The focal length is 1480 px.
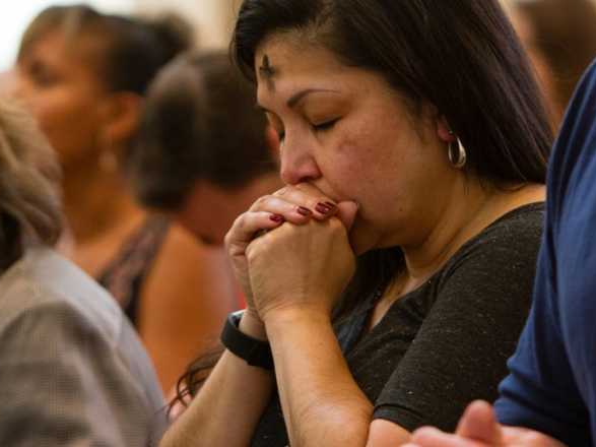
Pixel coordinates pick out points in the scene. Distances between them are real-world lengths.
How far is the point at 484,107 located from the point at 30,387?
744 mm

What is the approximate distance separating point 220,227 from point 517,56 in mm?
1979

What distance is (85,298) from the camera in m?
2.24

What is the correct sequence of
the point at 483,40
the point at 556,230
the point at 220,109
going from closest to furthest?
the point at 556,230, the point at 483,40, the point at 220,109

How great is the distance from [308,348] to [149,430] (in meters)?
0.53

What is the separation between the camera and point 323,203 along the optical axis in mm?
1930

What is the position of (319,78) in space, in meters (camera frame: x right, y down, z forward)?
(0.03, -0.18, 1.87)

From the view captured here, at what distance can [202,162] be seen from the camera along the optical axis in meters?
3.78

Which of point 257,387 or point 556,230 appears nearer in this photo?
point 556,230

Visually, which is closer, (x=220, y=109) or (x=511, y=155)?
(x=511, y=155)

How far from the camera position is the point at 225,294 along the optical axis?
3785mm

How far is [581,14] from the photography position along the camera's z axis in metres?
4.11

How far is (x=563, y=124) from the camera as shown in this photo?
1.59 m

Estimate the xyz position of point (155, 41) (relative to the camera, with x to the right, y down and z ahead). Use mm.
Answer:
(-438, -563, 4564)

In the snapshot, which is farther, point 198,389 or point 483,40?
point 198,389

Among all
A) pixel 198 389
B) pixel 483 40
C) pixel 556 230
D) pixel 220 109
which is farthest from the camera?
pixel 220 109

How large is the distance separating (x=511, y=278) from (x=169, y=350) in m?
2.04

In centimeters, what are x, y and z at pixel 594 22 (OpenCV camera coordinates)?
(80, -54, 408)

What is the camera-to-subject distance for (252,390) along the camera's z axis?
1996 millimetres

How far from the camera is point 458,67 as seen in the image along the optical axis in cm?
188

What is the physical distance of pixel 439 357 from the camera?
5.57 ft

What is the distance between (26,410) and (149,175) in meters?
1.92

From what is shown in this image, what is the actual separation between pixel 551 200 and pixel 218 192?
7.37ft
